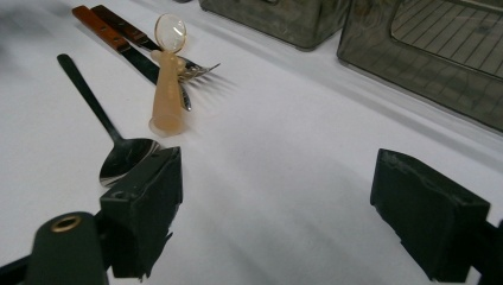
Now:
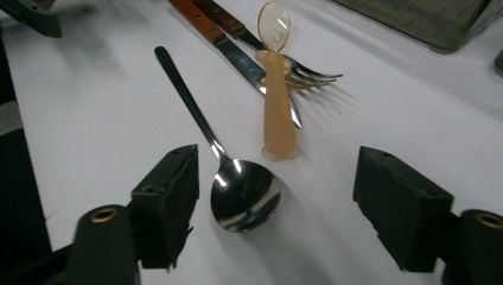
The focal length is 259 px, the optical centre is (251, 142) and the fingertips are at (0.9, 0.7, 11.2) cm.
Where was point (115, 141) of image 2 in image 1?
[6, 137]
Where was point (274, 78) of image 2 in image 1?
[165, 70]
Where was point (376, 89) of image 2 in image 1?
[254, 78]
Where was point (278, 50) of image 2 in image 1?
[174, 52]
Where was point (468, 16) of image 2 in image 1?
[313, 22]
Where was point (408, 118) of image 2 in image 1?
[277, 96]
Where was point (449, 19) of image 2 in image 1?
[303, 26]
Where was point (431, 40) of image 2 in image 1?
[295, 42]
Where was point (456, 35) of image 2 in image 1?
[310, 37]
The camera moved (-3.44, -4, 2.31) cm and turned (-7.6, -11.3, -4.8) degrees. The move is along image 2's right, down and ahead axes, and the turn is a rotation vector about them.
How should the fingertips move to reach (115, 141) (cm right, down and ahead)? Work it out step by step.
Same point in image 1: (6, 137)
Lens distortion: small
Without the rotation = (6, 137) rotated by (7.6, 11.3, 4.8) degrees = (88, 90)
Shift in y = 90 − 141 = -51 px
Pixels from centre = 90 − 142 = -52 px
Depth = (focal length × move down − pixels from centre × move ahead) ÷ shift = (259 × (-4) − (-52) × 2.31) ÷ (-51) = (-1036 − (-120.12)) ÷ (-51) = -915.88 ÷ (-51) = 18.0 cm
Right of the camera = (x − centre x) × depth ÷ focal length = (115 − 251) × 18.0 ÷ 259 = -9.5 cm
Down from the camera = (y − centre y) × depth ÷ focal length = (141 − 142) × 18.0 ÷ 259 = -0.1 cm
From the fingertips = (right, down, depth) − fingertips = (-9.5, -0.1, 18.0) − (0.9, 0.7, 11.2) = (-10.4, -0.8, 6.8) cm
Would the fingertips close on that exact spot? no
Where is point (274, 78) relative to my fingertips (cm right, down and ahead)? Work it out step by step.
Same point in image 1: (165, 70)
Lens distortion: small
Without the rotation = (165, 70) rotated by (7.6, 11.3, 4.8) degrees = (224, 30)
Shift in x = 224 − 274 = -50 px
Pixels from centre = 224 − 251 = -27 px
Depth = (focal length × move right − pixels from centre × move ahead) ÷ shift = (259 × (-3.44) − (-27) × 2.31) ÷ (-50) = (-890.96 − (-62.37)) ÷ (-50) = -828.59 ÷ (-50) = 16.6 cm
Right of the camera = (x − centre x) × depth ÷ focal length = (274 − 251) × 16.6 ÷ 259 = 1.5 cm
Down from the camera = (y − centre y) × depth ÷ focal length = (78 − 142) × 16.6 ÷ 259 = -4.1 cm
From the fingertips = (right, down, depth) − fingertips = (1.5, -4.1, 16.6) − (0.9, 0.7, 11.2) = (0.6, -4.8, 5.4) cm
Would the fingertips close on that exact spot? no
